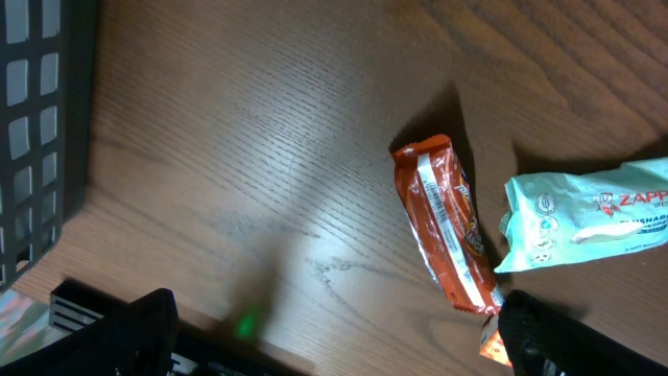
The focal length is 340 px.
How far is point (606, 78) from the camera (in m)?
0.214
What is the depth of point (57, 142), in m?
0.243
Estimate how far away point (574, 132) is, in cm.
23.1
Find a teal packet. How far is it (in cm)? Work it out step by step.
Position in the image: (590, 217)
Edges: (576, 176), (587, 261)
Size in the image = sqrt((587 - 576)**2 + (261 - 176)**2) = 86 px
True size ~ 5.8 cm
Distance = focal length * true size / size in the image = 340 * 5.8 / 86 = 22.9 cm
